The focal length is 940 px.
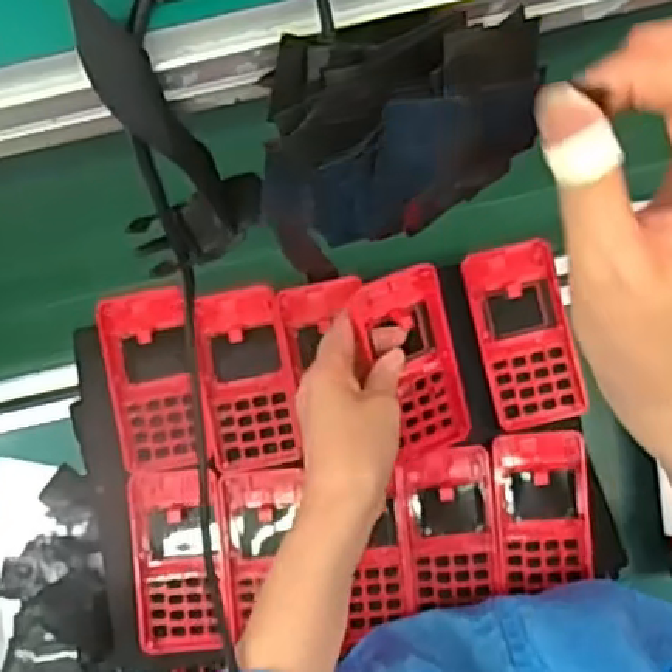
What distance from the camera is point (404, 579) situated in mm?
632

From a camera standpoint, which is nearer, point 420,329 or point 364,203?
point 364,203

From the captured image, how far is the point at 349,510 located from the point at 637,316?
0.238 m

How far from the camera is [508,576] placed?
635 millimetres

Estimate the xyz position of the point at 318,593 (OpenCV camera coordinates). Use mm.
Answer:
(-9, 135, 482)

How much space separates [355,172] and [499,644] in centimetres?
27.0

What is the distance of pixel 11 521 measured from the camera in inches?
30.45

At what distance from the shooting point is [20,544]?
762mm

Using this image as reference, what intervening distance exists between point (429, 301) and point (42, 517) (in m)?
0.396

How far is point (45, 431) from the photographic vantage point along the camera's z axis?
0.866 m

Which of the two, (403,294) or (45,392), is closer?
(403,294)

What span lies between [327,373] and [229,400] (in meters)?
0.127

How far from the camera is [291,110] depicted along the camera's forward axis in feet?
1.075

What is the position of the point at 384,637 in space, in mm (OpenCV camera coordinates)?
(31, 193, 586)

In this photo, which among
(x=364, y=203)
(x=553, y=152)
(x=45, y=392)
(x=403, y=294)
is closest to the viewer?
(x=553, y=152)

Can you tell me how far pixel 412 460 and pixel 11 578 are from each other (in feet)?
1.124

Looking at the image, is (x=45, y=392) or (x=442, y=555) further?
(x=45, y=392)

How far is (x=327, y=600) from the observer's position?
48.8cm

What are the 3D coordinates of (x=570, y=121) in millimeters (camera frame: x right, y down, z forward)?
(72, -65, 295)

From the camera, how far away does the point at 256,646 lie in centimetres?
46.1

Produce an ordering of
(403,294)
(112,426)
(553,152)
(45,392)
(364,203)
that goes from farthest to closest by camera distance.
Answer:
(45,392), (112,426), (403,294), (364,203), (553,152)

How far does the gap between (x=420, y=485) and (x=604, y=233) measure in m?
0.361

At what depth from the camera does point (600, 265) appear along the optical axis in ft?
1.002
